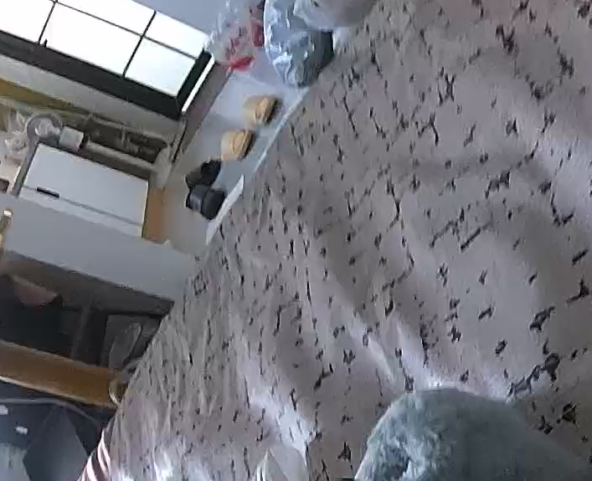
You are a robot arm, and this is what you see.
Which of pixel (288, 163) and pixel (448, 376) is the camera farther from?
pixel (288, 163)
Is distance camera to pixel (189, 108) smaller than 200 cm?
no
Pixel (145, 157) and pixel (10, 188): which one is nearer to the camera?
pixel (10, 188)
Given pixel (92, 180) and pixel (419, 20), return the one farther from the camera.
pixel (92, 180)
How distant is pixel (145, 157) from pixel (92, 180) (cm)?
about 39 cm
